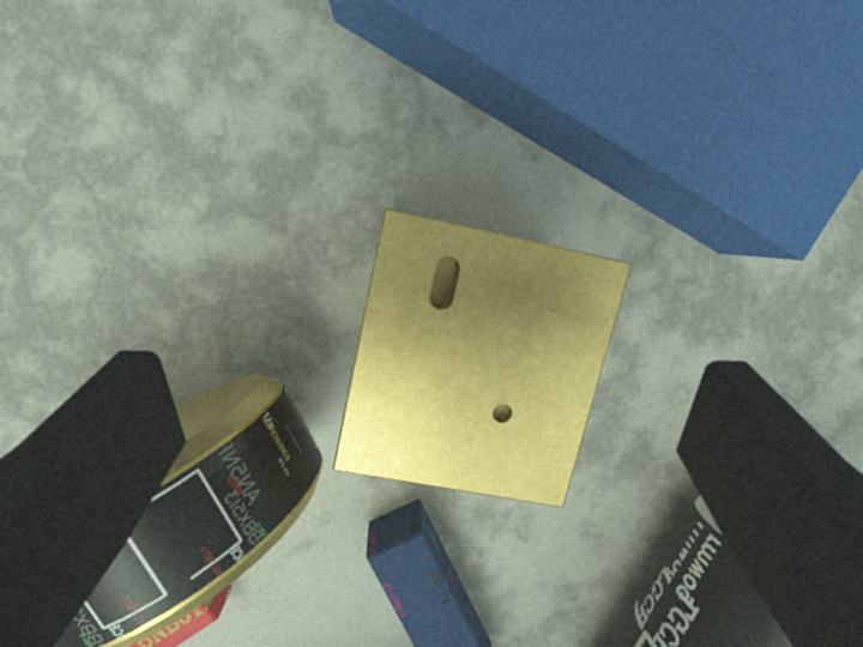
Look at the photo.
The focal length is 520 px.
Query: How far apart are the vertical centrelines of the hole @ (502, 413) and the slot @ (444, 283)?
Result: 0.04 metres
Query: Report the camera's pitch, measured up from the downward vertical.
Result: 11 deg
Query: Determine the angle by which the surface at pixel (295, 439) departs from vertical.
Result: 7 deg
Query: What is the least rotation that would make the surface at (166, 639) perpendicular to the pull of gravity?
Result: 0 deg
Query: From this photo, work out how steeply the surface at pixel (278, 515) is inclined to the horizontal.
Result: 58 deg
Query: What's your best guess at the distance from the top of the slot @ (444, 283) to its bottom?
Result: 0.01 metres
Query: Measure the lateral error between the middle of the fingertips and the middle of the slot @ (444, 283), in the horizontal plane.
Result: 0.02 metres
